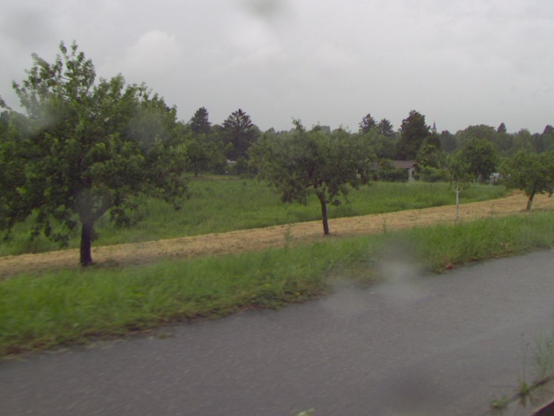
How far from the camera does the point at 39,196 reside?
14962 mm

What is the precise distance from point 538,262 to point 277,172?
55.4 feet

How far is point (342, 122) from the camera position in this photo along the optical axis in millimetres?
24946

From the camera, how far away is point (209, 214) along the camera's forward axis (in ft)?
134

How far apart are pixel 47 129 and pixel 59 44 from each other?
321cm

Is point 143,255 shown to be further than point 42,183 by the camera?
Yes

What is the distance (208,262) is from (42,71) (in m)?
7.48

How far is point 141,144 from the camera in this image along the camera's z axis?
15.9 meters

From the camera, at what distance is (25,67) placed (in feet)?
57.1

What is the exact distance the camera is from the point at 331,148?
81.2 ft

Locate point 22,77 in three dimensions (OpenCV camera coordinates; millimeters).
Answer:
(-7333, -3595, 16668)

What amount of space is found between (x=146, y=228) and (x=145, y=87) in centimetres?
1458

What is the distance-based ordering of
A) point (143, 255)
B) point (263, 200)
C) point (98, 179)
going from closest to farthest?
point (98, 179), point (143, 255), point (263, 200)

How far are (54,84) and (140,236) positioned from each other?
17.2m

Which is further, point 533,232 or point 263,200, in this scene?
point 263,200

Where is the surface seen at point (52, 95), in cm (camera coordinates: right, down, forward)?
(-579, -276, 1498)

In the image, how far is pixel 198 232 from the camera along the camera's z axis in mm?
34581

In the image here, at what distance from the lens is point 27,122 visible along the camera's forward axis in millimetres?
15119

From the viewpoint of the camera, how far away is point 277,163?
24.7m

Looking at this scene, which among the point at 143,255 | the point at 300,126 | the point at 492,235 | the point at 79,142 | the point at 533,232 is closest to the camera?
the point at 492,235

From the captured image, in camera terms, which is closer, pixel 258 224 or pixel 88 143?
pixel 88 143

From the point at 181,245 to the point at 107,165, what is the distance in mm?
11946

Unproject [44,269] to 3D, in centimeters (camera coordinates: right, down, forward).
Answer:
(-702, 176, 1787)
